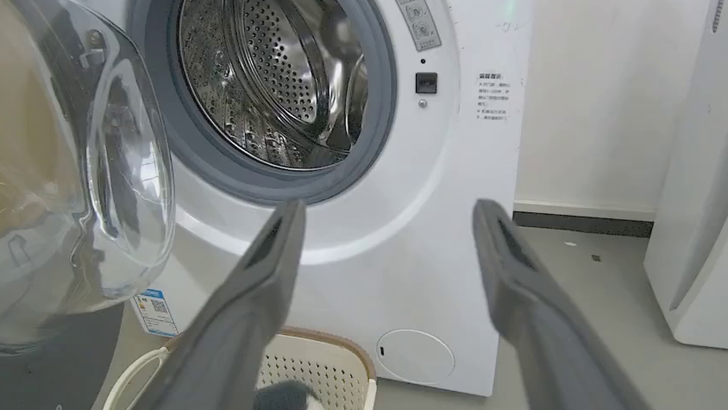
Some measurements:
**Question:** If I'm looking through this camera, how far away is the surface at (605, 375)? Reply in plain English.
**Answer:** The range from the camera to the surface at (605, 375) is 6.4 centimeters.

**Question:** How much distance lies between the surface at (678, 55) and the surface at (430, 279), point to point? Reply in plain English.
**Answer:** From the surface at (678, 55) to the surface at (430, 279) it is 66.5 centimeters.

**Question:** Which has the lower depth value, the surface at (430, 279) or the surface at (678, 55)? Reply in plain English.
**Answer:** In this photo, of the surface at (430, 279) and the surface at (678, 55), the one closer to the camera is the surface at (430, 279).

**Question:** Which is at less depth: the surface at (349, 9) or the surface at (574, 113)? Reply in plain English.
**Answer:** In this photo, of the surface at (349, 9) and the surface at (574, 113), the one closer to the camera is the surface at (349, 9).

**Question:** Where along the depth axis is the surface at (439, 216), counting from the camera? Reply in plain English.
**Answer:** From where the picture was taken, the surface at (439, 216) is about 48.4 centimeters away.

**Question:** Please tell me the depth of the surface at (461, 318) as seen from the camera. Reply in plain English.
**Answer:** Judging by eye, the surface at (461, 318) is 55.3 centimeters from the camera.

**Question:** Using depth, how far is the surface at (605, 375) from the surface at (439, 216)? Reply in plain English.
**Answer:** Taking depth into account, the surface at (605, 375) and the surface at (439, 216) are 42.3 centimeters apart.

